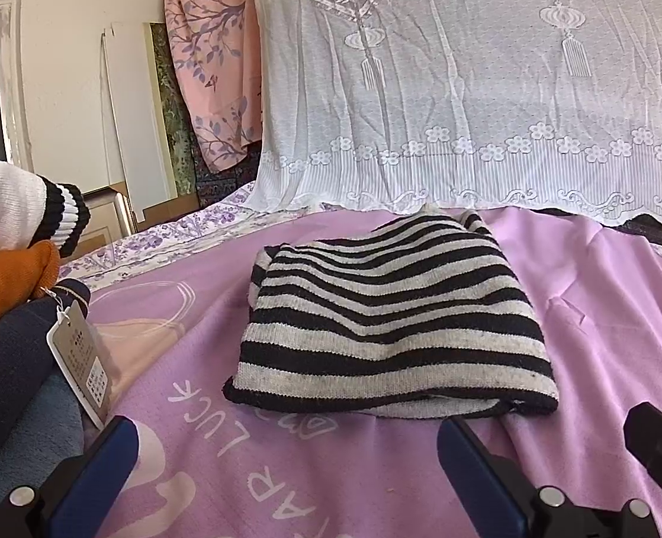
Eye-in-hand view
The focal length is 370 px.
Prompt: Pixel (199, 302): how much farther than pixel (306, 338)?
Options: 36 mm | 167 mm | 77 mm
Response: 167 mm

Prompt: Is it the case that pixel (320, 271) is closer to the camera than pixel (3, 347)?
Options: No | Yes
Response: No

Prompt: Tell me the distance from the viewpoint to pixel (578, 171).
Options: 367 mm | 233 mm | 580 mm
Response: 580 mm

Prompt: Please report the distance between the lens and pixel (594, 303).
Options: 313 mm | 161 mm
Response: 313 mm

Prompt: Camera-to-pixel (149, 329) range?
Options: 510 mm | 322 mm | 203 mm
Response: 322 mm

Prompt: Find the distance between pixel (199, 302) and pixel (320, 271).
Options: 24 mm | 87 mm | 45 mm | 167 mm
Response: 167 mm

